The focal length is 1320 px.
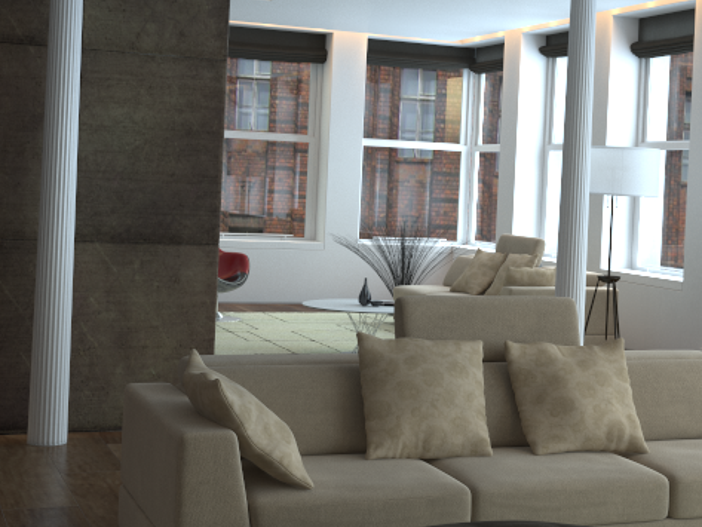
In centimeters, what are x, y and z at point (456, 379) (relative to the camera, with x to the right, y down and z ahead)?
(39, 43, 492)

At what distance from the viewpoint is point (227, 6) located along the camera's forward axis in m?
7.17

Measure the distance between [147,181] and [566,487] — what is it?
334cm

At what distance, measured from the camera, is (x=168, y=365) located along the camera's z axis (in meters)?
7.22

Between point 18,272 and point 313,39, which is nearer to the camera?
point 18,272

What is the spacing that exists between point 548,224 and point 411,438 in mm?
9063

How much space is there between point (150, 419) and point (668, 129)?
802cm

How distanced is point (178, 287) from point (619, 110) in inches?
235

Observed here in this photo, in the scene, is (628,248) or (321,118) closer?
(628,248)

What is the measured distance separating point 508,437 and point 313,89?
1013cm

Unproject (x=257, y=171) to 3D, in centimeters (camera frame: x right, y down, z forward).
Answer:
(-103, -102, 1464)

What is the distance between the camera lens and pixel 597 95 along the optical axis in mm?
12023

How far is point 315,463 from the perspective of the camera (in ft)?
15.3

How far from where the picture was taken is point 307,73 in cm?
1478

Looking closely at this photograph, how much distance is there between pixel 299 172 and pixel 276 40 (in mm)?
1487

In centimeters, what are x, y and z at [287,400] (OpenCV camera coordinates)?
(-23, 49, 484)

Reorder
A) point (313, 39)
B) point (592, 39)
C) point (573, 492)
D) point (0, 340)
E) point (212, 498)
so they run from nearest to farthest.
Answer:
point (212, 498) < point (573, 492) < point (0, 340) < point (592, 39) < point (313, 39)

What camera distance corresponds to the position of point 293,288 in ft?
47.7

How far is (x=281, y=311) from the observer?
13723 millimetres

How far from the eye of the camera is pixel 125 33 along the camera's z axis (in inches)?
276

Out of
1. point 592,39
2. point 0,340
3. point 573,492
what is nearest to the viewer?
point 573,492

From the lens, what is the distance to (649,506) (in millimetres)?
4697

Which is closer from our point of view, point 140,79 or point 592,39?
point 140,79
